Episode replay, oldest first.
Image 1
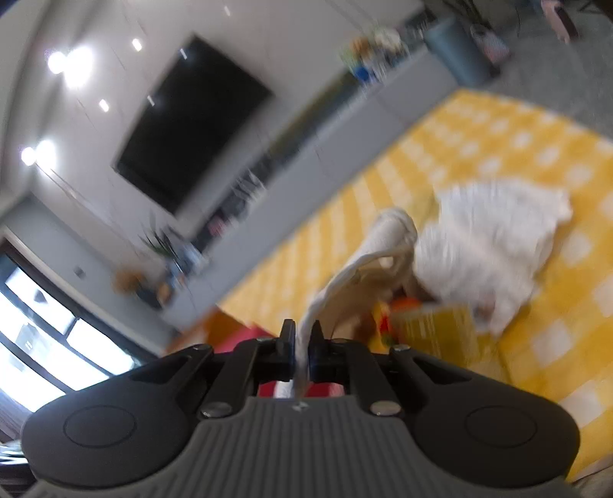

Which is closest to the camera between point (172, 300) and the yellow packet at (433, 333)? yellow packet at (433, 333)
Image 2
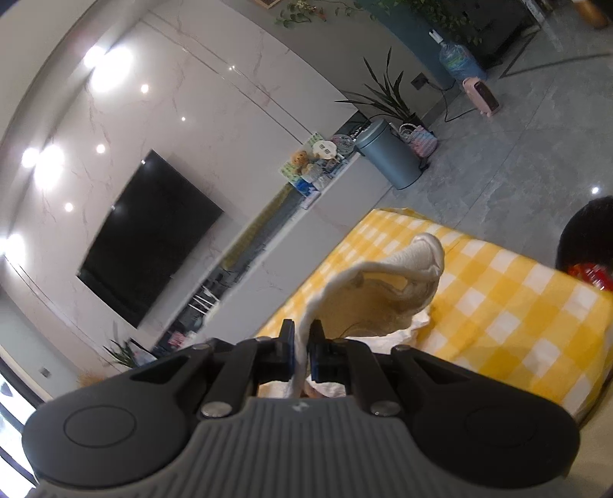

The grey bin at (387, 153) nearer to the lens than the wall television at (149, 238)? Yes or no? yes
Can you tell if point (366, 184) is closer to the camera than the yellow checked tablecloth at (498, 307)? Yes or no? no
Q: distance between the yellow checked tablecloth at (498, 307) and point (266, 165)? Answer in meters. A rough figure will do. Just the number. 1.9
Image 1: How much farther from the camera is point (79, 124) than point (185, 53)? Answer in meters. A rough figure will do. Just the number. 0.3
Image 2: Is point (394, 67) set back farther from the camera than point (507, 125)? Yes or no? yes
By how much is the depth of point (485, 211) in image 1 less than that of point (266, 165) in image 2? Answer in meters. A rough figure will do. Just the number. 1.7
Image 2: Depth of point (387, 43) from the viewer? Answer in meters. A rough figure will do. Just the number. 1.8
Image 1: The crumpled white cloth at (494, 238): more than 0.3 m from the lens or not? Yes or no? no
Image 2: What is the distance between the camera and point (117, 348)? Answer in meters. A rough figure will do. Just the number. 2.1
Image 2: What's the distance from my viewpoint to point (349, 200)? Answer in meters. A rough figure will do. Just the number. 1.8
